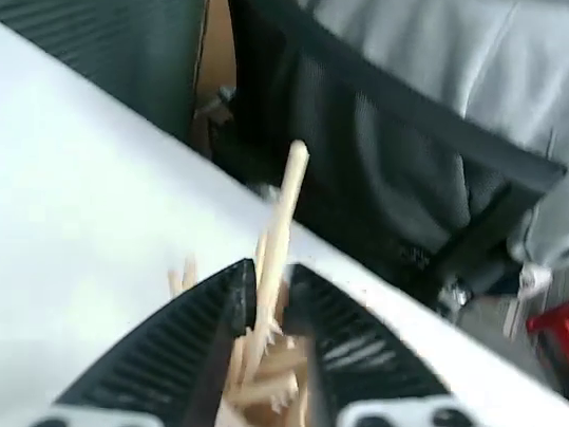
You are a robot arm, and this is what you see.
Operator: dist the surface at <554, 403> to the surface at <42, 392>?
Robot: approximately 43.5 centimetres
Operator: Compared with the surface at <435, 11>, is the surface at <554, 403> closer to the camera? (Y/N)
Robot: Y
Operator: Camera-to-surface at <172, 342> range?
Robot: approximately 10.0 centimetres
Operator: Does the surface at <433, 337> appear deeper in the image than the surface at <444, 201>? (Y/N)
Robot: N
